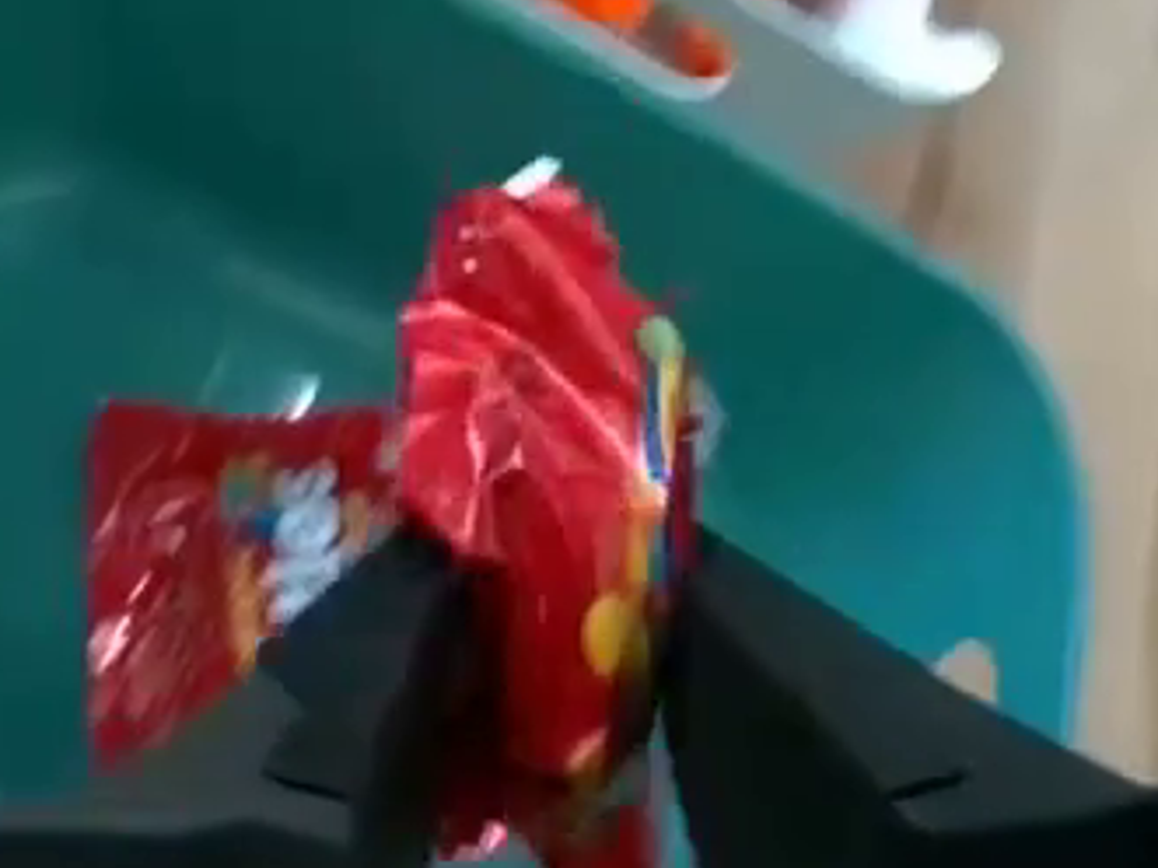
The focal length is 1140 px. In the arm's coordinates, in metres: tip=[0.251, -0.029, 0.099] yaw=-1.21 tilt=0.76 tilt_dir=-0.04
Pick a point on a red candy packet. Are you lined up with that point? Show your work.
Red candy packet: at (537, 442)
Where the gripper would land if it went straight down: (316, 673)
Error right in the image ~ -0.010 m (as if seen from straight overhead; perspective puts the point's pixel right of the landing spot)
Error up in the image ~ 0.008 m
Image right, in the arm's axes = (cos(yaw), sin(yaw)) = (cos(-1.21), sin(-1.21)) = (0.353, -0.936)
Image up, in the arm's axes = (-sin(yaw), cos(yaw)) = (0.936, 0.353)
Move = error right * image right + error up * image up = -0.010 * (0.353, -0.936) + 0.008 * (0.936, 0.353) = (0.004, 0.012) m
Goal = tip + move = (0.251, -0.029) + (0.004, 0.012) = (0.255, -0.017) m
Length of the move = sqrt(0.004**2 + 0.012**2) = 0.013 m
Lined up (within 0.02 m)? 0.013 < 0.02, so yes
